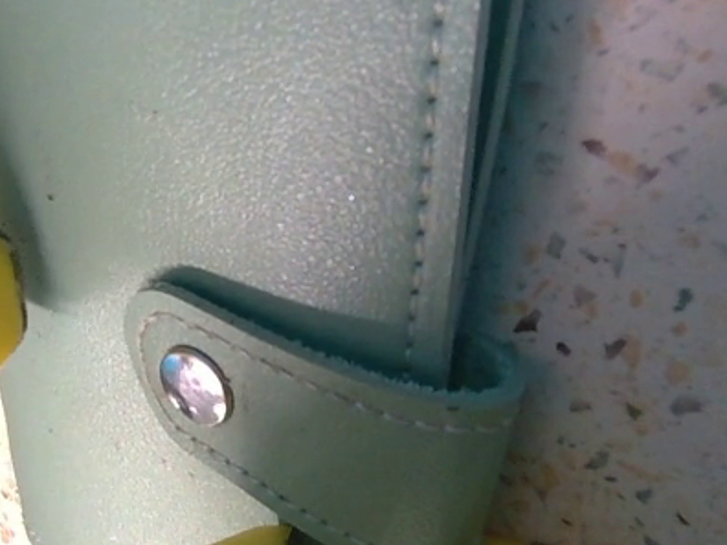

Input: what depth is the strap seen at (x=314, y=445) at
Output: 7.3 cm
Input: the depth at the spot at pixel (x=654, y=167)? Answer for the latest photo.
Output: 6.5 cm
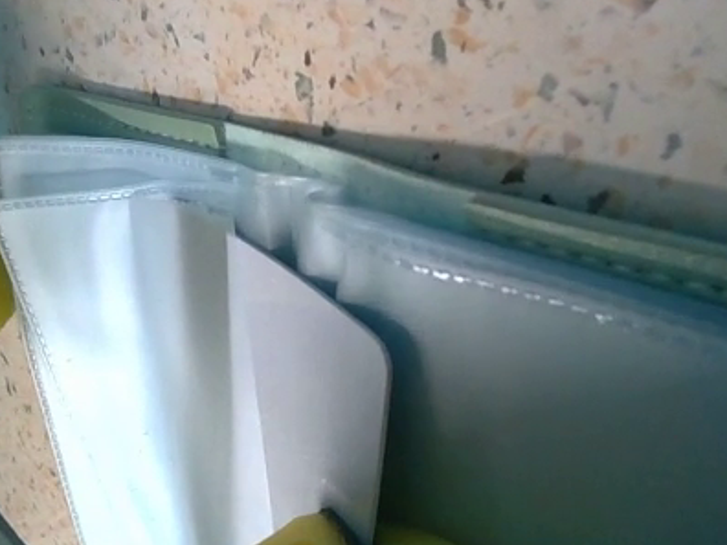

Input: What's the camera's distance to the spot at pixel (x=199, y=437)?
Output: 12.0 cm
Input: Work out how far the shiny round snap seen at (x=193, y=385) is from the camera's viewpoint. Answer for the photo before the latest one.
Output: 7.9 cm
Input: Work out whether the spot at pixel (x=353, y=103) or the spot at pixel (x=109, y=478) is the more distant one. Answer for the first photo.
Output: the spot at pixel (x=109, y=478)
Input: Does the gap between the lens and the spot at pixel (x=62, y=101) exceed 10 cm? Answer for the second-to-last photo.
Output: no
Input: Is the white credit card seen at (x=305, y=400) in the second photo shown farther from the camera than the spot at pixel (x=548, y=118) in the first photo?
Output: yes
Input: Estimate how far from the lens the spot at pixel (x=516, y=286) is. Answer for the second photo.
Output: 7.1 cm
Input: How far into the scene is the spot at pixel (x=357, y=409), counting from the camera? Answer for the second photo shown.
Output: 8.4 cm
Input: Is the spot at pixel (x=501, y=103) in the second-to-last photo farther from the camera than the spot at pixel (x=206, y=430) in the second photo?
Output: no
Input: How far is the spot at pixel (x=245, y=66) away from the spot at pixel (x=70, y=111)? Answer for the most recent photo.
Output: 5.0 cm
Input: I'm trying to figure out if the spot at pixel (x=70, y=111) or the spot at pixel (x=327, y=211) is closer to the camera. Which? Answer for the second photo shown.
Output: the spot at pixel (x=327, y=211)
